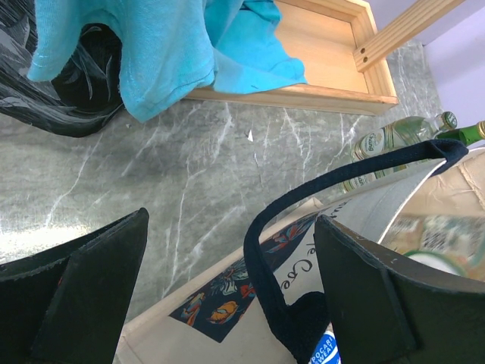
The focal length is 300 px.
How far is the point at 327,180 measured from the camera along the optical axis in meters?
0.329

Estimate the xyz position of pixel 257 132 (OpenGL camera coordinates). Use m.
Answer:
(0.025, 0.080, -0.466)

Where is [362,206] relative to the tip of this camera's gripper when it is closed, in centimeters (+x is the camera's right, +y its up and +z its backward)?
(9.2, 0.2, -6.2)

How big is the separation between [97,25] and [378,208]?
242mm

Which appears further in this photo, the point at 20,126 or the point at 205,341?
the point at 20,126

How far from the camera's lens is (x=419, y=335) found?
62mm

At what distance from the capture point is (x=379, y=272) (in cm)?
7.8

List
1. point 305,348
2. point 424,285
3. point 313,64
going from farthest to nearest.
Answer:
point 313,64
point 305,348
point 424,285

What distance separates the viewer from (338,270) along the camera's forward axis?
111 millimetres

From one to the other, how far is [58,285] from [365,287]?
0.086 meters

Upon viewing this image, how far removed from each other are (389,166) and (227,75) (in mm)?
205

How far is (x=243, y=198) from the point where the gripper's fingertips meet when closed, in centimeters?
27.8

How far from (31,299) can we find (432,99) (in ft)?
2.954

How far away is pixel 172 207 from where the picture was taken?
0.377 metres

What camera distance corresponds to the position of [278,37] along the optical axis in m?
0.533

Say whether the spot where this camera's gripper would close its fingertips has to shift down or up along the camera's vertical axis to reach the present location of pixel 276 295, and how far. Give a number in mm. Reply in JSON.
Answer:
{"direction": "down", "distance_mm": 44}

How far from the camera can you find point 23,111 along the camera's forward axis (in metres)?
0.252

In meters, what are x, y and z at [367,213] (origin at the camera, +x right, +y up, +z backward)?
(0.085, -0.019, -0.199)

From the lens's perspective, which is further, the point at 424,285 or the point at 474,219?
the point at 474,219

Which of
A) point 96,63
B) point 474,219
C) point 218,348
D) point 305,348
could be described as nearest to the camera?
point 305,348

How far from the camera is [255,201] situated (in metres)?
0.436

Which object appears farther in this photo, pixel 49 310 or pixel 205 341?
pixel 205 341

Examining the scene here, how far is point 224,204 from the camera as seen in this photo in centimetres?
41.2

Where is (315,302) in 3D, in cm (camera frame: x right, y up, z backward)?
(3.6, -5.7, -14.2)

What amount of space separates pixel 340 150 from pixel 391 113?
0.203 meters

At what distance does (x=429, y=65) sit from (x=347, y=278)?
90.4 centimetres

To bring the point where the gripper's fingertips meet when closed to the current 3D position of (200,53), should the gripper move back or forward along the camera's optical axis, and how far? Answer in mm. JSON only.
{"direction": "forward", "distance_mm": 48}
